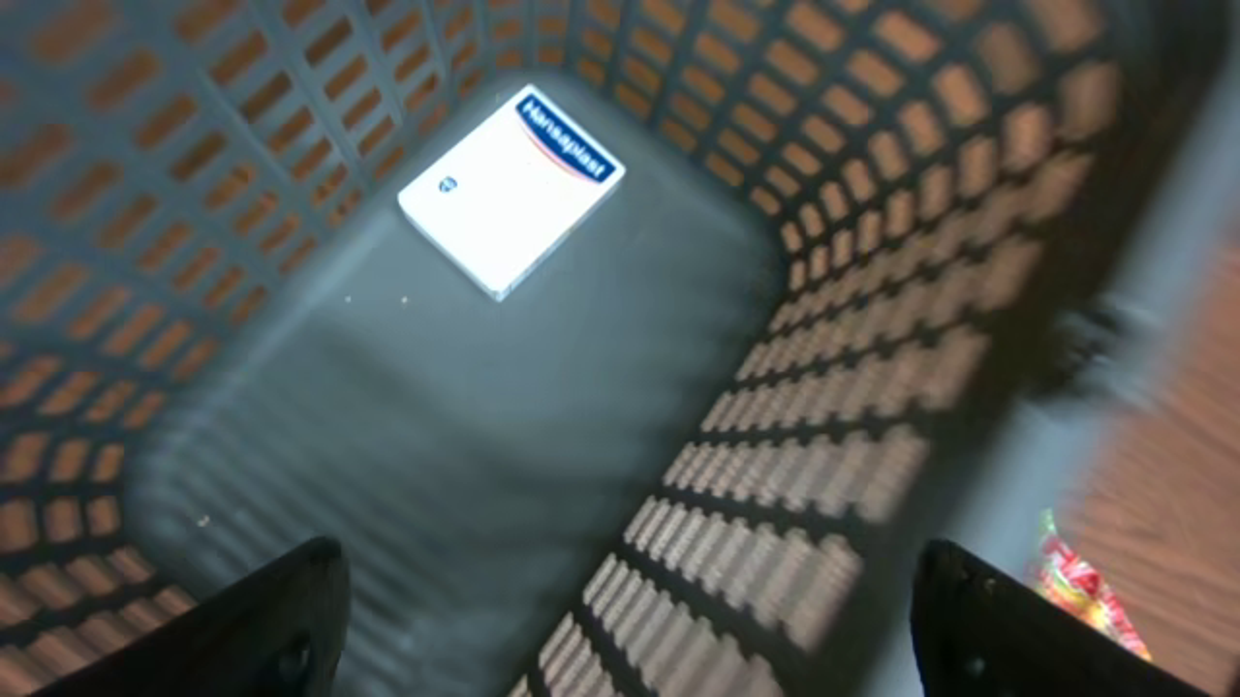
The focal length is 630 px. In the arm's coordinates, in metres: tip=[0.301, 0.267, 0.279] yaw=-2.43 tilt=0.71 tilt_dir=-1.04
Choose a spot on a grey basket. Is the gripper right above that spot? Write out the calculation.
Grey basket: pixel (845, 258)
Where the gripper would land: (545, 520)
Error right in the picture ≈ 0.149 m
Error up in the picture ≈ 0.137 m
Picture right, in the arm's axes = (cos(yaw), sin(yaw)) = (cos(-2.43), sin(-2.43)) = (-0.757, -0.653)
Picture up, in the arm's axes = (-sin(yaw), cos(yaw)) = (0.653, -0.757)
Move = error right × picture right + error up × picture up = 0.149 × (-0.757, -0.653) + 0.137 × (0.653, -0.757) = (-0.023, -0.201) m
Target = tip + move = (0.301, 0.267) + (-0.023, -0.201) = (0.278, 0.066) m
Distance to move = √((-0.023)² + (-0.201)²) = 0.202 m
Lined up (within 0.02 m)? 0.202 ≥ 0.02, so no
